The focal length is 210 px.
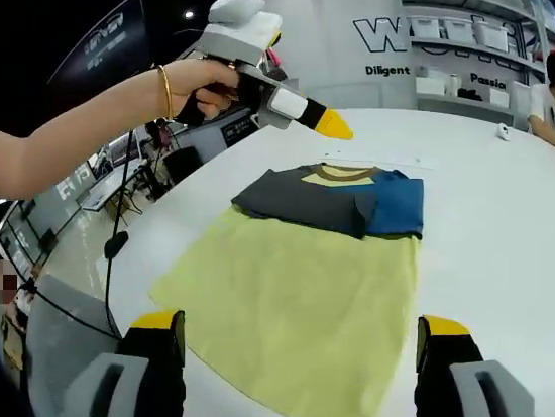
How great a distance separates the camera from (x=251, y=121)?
2391mm

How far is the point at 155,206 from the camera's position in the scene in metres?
0.605

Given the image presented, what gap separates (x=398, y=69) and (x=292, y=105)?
2614 mm

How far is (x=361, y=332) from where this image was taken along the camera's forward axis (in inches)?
6.69

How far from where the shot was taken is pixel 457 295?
15.5 centimetres

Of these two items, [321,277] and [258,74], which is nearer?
[258,74]

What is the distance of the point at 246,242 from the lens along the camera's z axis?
1.085ft

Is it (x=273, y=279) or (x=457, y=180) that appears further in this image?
(x=457, y=180)

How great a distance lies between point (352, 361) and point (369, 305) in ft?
0.211

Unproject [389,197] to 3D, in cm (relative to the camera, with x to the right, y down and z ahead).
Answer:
(17.7, -1.9, 30.7)

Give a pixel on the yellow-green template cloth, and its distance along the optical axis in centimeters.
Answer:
(295, 310), 21.5 centimeters

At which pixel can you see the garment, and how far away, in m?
[335,200], 0.351 m

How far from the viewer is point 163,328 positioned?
78 mm

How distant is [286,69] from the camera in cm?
227.2

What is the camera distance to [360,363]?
14.4 cm

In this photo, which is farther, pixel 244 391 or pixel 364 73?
pixel 364 73

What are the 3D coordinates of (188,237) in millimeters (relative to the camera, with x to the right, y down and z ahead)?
(-181, 57, 399)

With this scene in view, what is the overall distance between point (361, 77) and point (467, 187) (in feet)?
8.069

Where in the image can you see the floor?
(81,254)

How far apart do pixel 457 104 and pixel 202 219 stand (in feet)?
8.117
